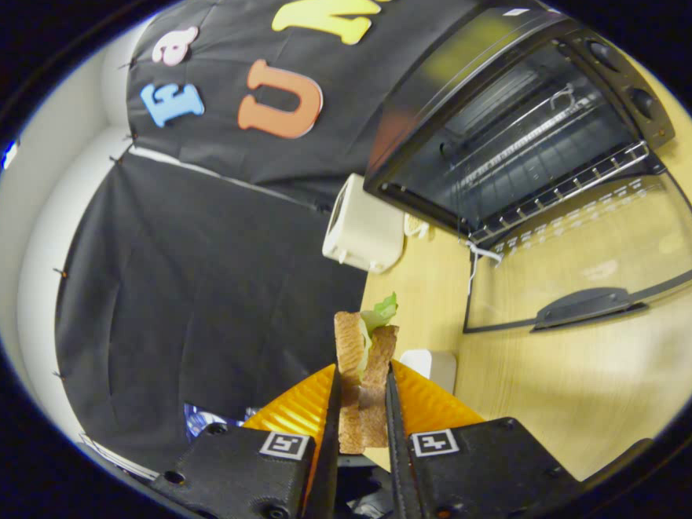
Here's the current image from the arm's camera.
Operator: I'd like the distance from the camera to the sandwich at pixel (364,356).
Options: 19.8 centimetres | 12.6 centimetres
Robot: 12.6 centimetres
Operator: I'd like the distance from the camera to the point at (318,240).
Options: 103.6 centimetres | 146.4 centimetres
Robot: 103.6 centimetres
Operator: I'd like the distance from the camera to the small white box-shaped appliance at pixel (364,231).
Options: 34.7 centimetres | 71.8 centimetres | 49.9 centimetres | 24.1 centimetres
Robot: 49.9 centimetres
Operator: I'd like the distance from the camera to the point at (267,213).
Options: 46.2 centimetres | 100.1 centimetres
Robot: 100.1 centimetres
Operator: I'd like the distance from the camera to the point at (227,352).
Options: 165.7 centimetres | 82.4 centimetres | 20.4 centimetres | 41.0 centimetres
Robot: 82.4 centimetres
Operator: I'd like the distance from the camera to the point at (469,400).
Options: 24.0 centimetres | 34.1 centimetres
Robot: 24.0 centimetres
